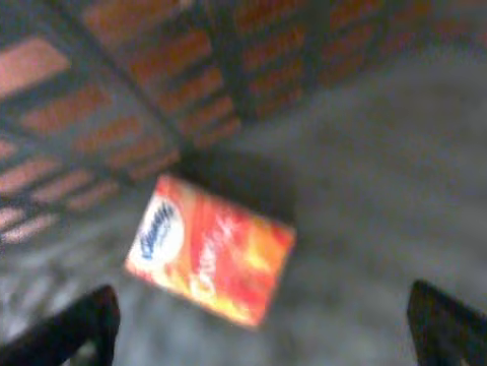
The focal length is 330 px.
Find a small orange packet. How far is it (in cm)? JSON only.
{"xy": [209, 250], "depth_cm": 16.1}
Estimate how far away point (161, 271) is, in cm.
16.4
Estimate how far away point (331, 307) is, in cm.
18.2
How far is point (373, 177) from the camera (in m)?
0.189
